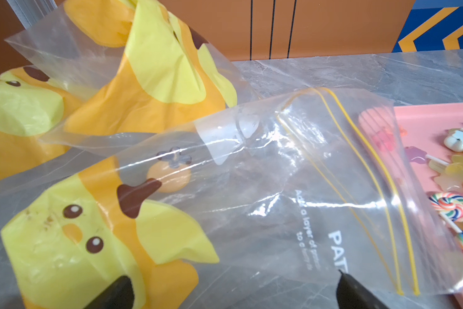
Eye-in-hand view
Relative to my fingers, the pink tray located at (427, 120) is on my right.
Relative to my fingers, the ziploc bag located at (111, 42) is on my left.
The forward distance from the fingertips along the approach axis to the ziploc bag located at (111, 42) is 7.5 centimeters.
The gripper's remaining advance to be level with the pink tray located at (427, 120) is 18.5 centimeters.
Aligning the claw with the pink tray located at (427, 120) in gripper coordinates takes 22.9 centimeters right and 2.0 centimeters up.
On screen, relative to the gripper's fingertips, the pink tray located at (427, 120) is higher.
